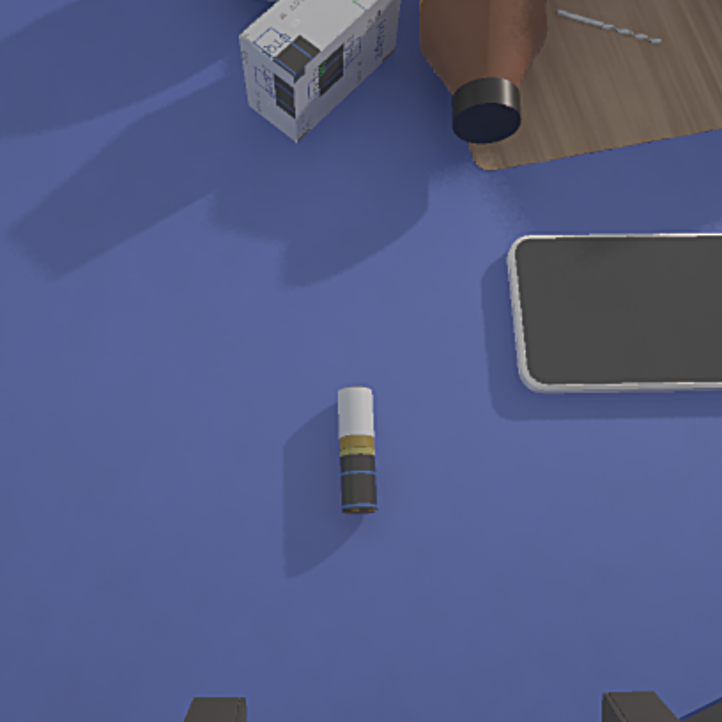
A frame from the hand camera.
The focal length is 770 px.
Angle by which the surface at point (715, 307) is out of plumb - 90 degrees
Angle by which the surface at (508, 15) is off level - 31 degrees
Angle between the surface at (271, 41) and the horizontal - 0 degrees
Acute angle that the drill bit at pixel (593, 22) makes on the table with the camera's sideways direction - 20 degrees
